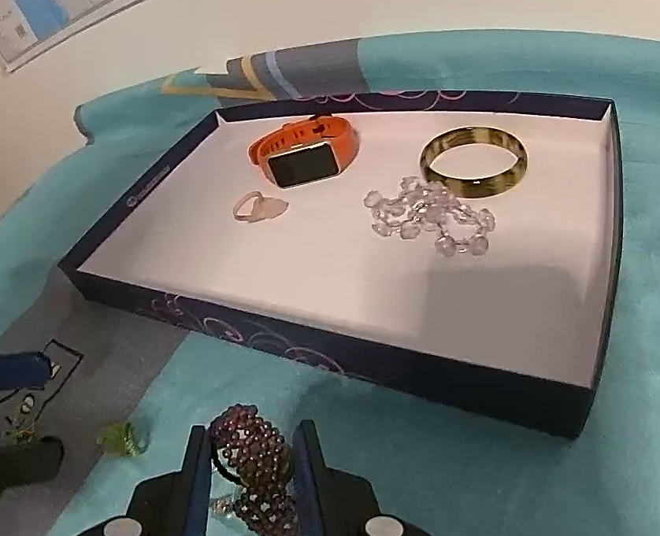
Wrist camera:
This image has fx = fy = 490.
Prompt: How much more distant than pixel (202,293) is pixel (454,49), in centimetres?
Response: 6.6

Prompt: How far would I have to move to get from pixel (392,378) to pixel (387,403) in a straight line, in centimetres?
Response: 1.2

Prompt: How far apart, point to point, are pixel (202,293) and pixel (454,49), in centimetres?
Response: 24.6

Prompt: How do pixel (387,403) and pixel (268,182) compare, which is closer to the camera?
Response: pixel (387,403)

Prompt: Give me the range from the camera to pixel (392,378). Report lengths in centimetres.
Response: 17.1

Prompt: how far pixel (64,350) from pixel (617,207)
Report lengths in centimetres.
Response: 30.3

Prompt: Compute the depth of pixel (64,350) in camera coordinates. Report lengths in centimetres.
Response: 25.8

